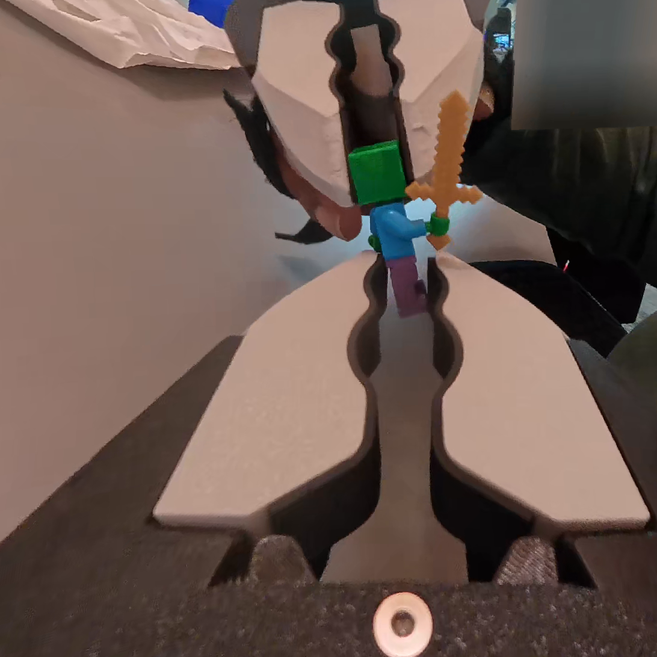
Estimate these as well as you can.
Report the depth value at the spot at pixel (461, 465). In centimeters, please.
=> Roughly 6.9 centimeters.
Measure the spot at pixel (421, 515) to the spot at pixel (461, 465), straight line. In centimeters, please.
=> That's roughly 15.8 centimeters.
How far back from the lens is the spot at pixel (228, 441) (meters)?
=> Its depth is about 0.078 meters.
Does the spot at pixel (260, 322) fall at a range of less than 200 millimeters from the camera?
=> yes
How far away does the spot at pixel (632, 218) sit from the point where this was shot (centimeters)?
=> About 31.8 centimeters.
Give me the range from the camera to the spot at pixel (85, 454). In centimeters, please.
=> The camera is 19.2 centimeters from the spot at pixel (85, 454).
